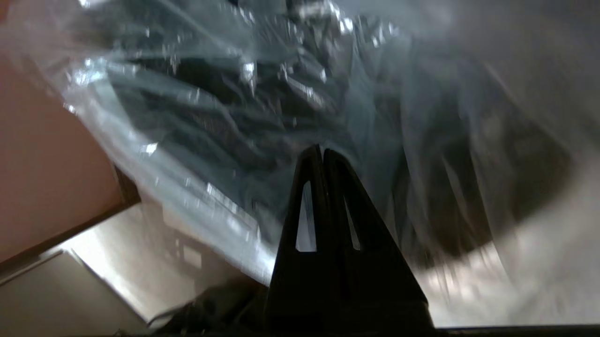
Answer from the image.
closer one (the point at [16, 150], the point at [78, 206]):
point at [16, 150]
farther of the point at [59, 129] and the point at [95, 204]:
point at [95, 204]
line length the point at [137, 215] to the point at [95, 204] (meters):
0.146
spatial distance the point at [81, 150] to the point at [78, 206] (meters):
0.135
